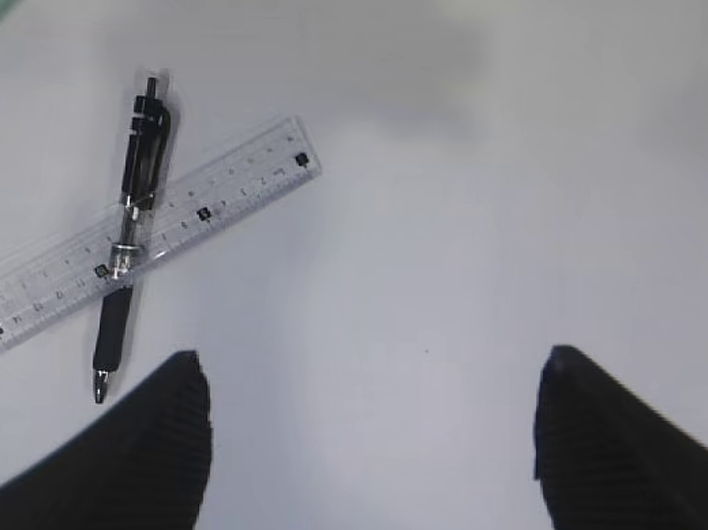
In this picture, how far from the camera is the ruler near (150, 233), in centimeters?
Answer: 30.3 centimeters
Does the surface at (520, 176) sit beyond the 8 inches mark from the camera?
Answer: Yes
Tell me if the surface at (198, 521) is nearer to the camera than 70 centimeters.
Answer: Yes
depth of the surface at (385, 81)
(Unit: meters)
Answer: 0.300 meters
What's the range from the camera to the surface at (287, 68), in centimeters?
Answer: 30.0 centimeters
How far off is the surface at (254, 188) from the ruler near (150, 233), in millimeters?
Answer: 50 millimeters
